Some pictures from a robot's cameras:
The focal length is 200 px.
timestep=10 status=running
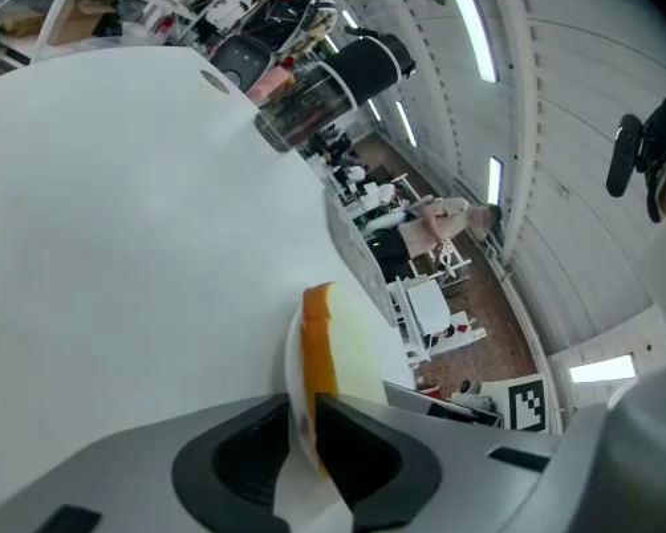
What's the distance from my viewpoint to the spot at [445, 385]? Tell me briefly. 312 cm, roughly.
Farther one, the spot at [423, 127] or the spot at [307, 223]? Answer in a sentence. The spot at [423, 127] is farther.
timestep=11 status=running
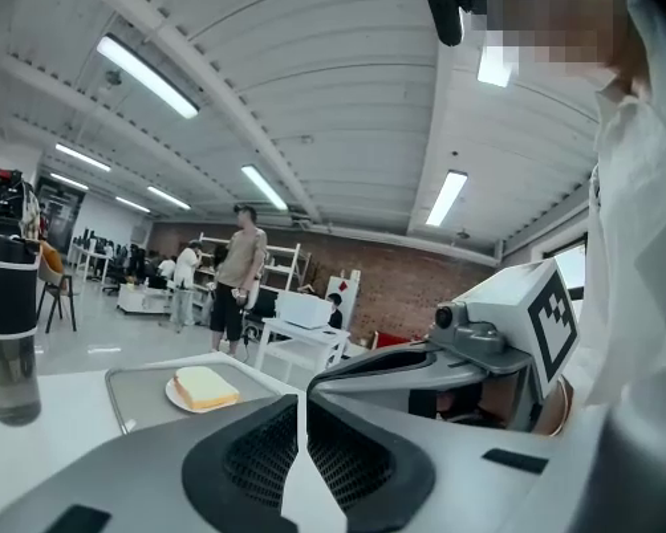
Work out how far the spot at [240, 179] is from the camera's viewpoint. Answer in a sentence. It's 360 cm away.
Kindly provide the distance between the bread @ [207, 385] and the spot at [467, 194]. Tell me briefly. ~335 cm
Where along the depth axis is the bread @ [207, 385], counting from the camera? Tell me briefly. Depth: 33 cm.
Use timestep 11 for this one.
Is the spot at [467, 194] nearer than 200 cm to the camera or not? No.
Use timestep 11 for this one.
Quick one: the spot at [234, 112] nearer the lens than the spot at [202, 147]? Yes.
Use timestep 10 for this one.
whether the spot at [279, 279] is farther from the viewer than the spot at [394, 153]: No.
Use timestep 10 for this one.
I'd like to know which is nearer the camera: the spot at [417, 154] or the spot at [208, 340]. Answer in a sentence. The spot at [208, 340] is in front.
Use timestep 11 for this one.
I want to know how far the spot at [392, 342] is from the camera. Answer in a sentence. The camera is 331 cm from the spot at [392, 342].
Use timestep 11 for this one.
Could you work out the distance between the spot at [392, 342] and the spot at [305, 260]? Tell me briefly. Just about 246 cm.
